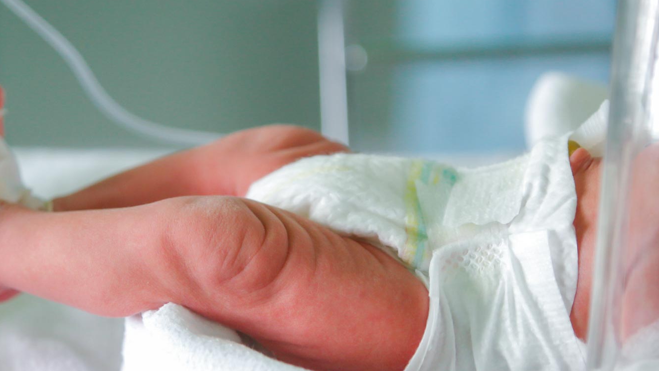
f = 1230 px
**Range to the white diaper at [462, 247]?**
Close to 40.4 centimetres.

